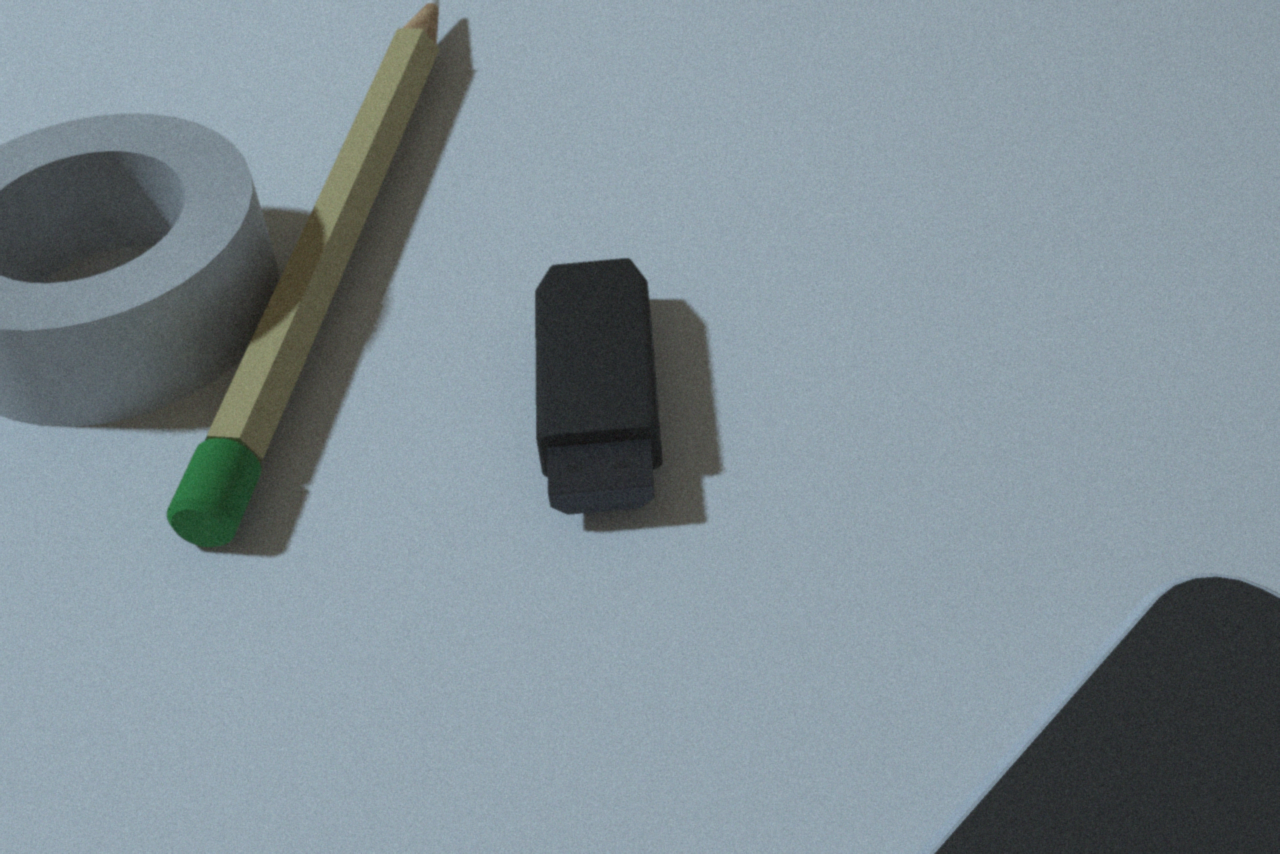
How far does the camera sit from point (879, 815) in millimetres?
202

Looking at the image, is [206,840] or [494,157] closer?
[206,840]

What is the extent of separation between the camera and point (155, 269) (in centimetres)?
25.4

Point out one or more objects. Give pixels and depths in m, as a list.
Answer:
- pencil (302, 297): 0.263 m

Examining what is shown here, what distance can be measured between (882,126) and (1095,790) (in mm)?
138

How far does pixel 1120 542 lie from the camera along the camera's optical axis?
0.228m

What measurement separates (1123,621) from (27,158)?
7.07 inches

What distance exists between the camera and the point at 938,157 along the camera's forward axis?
11.40 inches

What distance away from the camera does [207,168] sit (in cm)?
27.1

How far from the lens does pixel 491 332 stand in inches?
10.54

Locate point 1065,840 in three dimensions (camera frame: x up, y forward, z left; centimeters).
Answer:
(-4.4, 18.9, -4.5)

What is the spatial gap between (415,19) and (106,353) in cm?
9.8

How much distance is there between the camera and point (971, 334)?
259 millimetres

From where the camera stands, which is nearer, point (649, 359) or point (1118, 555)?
point (1118, 555)

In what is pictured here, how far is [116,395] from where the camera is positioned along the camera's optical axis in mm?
257

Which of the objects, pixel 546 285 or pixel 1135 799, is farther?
pixel 546 285

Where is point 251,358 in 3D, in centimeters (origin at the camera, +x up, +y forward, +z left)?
(1.0, 25.4, 5.6)

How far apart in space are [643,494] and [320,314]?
0.208ft
